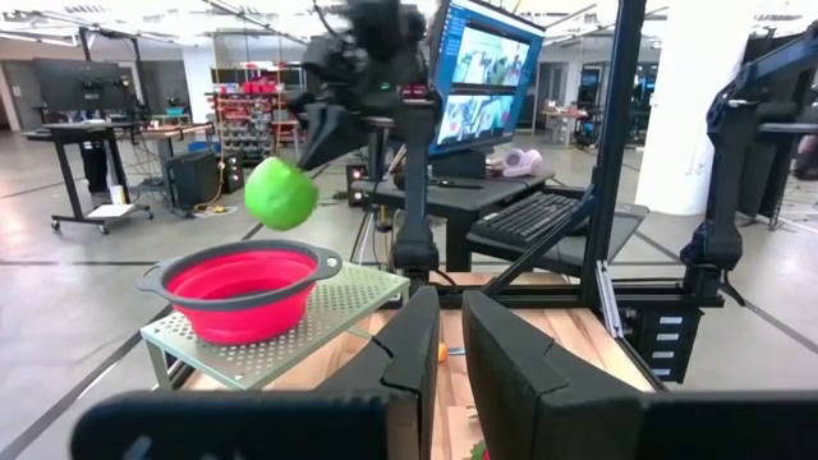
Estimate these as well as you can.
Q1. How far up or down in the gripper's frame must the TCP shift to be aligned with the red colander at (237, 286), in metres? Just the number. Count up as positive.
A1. -0.167

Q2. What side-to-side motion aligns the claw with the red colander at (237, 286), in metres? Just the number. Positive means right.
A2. -0.216

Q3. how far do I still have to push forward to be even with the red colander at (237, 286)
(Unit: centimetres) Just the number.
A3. 33.4

